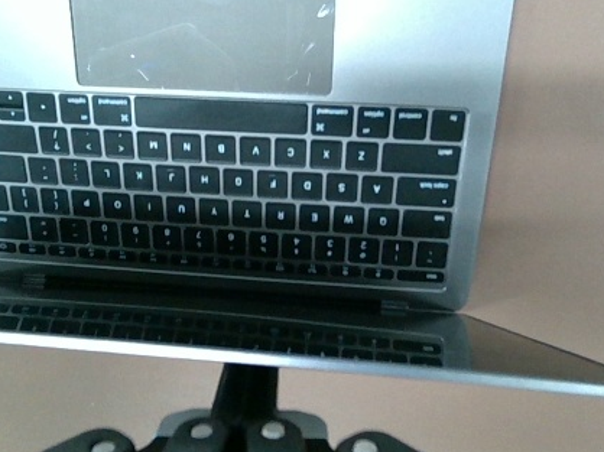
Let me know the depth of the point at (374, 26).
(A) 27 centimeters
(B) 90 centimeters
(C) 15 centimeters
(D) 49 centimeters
A
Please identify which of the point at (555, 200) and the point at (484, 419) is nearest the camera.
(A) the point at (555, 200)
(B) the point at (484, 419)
A
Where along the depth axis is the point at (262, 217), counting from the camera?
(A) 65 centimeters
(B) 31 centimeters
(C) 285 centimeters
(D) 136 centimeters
B
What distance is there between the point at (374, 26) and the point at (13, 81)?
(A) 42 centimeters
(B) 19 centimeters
B
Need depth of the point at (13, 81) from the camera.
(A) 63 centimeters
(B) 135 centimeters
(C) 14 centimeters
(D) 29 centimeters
D
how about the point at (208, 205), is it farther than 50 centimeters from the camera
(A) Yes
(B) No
B
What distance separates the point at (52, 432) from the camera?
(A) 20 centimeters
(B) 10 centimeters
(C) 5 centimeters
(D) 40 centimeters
D
